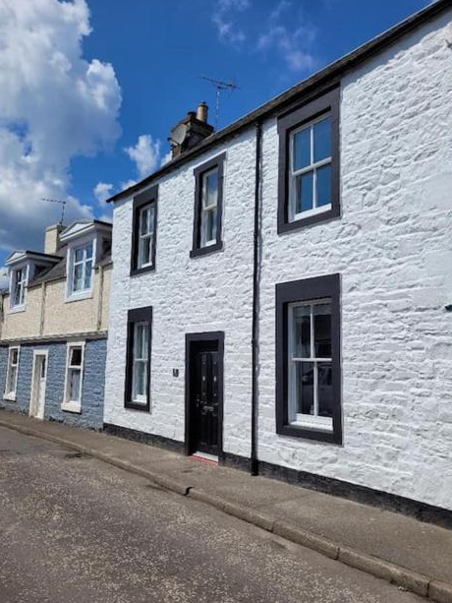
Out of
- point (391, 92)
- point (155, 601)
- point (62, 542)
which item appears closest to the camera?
point (155, 601)

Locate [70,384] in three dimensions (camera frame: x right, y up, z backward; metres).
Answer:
(-4.97, -2.63, -16.01)

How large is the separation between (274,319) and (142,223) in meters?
5.95

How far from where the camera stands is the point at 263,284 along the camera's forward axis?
9169 mm

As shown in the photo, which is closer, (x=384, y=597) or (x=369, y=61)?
(x=384, y=597)

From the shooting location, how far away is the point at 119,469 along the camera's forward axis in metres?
9.63

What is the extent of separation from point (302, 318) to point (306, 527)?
3582mm

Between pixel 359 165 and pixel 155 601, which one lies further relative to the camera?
pixel 359 165

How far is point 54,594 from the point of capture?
4.29m

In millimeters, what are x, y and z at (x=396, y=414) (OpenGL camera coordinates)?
(2310, -1532, -6819)

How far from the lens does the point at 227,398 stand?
9.58 meters

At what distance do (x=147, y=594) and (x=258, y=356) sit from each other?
5126 mm

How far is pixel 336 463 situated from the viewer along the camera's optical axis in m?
7.53

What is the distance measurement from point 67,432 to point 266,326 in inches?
305

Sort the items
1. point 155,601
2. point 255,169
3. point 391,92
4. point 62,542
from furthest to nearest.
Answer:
point 255,169 > point 391,92 > point 62,542 > point 155,601

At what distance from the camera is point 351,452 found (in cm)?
733

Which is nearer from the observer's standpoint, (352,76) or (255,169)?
(352,76)

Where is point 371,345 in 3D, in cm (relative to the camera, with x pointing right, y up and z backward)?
(210, -64, -726)

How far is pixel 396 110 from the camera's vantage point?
293 inches

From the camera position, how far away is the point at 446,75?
6.88 m

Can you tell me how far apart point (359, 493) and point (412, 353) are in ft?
7.08

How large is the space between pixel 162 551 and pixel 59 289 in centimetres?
1322

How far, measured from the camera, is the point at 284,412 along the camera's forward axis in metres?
8.43
